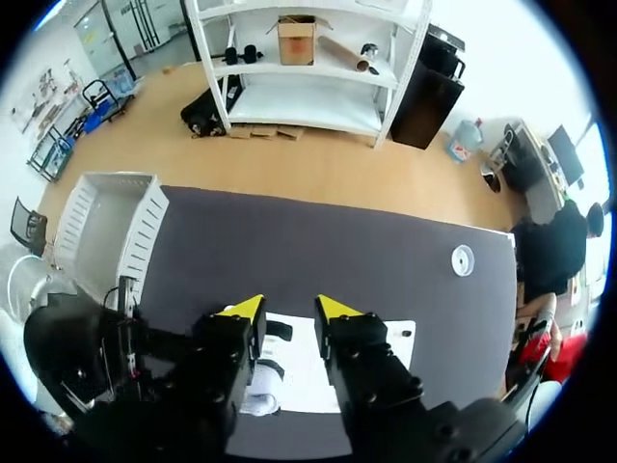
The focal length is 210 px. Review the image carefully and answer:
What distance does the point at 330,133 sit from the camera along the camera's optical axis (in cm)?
140.9

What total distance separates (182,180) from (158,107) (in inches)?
54.14

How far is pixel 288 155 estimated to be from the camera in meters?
1.32

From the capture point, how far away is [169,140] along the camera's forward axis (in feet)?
4.70

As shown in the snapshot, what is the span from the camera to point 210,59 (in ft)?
2.72

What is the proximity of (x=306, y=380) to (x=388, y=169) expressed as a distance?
138.1 cm

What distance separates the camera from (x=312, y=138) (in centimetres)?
138.5

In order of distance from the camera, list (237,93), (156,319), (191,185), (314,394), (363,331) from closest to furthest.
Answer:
1. (363,331)
2. (314,394)
3. (156,319)
4. (191,185)
5. (237,93)

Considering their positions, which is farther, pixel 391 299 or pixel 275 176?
pixel 275 176

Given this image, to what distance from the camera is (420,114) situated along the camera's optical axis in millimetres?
1082

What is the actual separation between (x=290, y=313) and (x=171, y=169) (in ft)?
4.94

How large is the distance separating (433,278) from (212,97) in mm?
1815

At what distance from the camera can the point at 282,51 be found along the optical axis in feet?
2.51

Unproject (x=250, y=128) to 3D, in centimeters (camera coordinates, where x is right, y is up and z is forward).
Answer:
(-34.5, 71.8, 137.7)

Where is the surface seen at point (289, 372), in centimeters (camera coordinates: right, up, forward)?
(-1.0, -21.1, 23.6)

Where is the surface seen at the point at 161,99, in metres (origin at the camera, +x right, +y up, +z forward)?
(-1.649, 1.532, 1.730)

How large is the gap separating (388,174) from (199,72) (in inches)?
103.91

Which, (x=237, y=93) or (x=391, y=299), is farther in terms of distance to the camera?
(x=237, y=93)

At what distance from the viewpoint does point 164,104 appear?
1.67m

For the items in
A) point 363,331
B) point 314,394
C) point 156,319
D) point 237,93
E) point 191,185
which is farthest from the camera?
point 237,93

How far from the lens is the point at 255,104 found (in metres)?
1.33

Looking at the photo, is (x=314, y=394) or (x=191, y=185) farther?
(x=191, y=185)

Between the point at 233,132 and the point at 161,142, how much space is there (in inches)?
29.39
